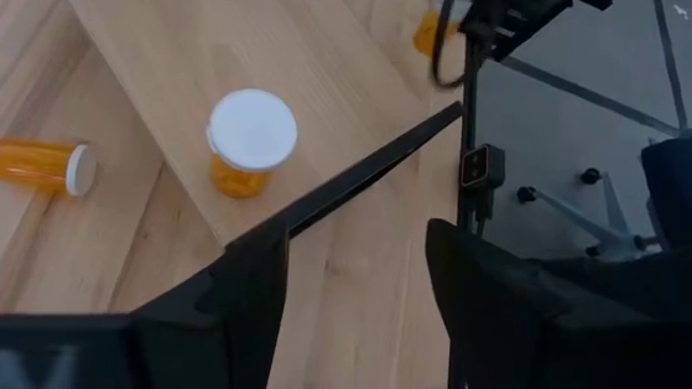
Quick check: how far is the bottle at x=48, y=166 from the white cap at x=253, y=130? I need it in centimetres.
approx. 23.4 cm

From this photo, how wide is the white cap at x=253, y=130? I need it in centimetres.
approx. 4.6 cm

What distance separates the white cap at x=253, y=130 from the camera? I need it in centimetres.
approx. 20.7 cm

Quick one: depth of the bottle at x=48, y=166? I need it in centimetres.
approx. 33.4 cm

